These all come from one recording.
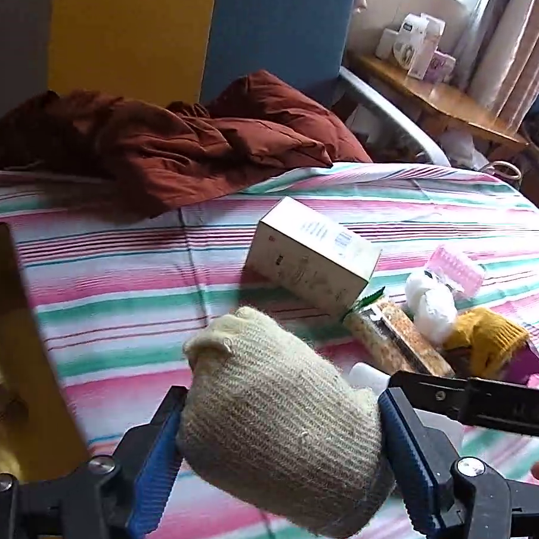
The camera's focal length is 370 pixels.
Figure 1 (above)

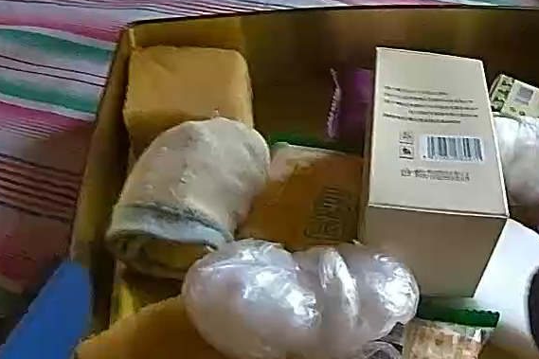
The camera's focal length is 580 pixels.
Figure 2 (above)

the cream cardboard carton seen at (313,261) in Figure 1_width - 10 centimetres
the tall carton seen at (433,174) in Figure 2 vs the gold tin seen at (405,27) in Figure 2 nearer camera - the tall carton
